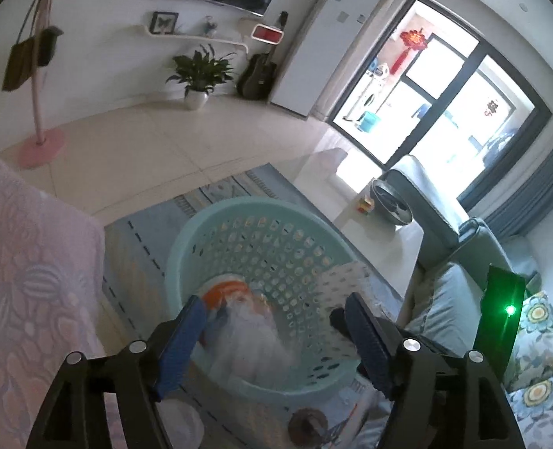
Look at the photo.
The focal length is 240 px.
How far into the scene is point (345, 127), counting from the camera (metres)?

2.8

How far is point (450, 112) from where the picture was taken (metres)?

2.2

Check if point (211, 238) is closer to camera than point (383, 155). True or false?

True

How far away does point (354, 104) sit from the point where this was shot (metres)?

2.9

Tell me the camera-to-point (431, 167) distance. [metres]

2.6

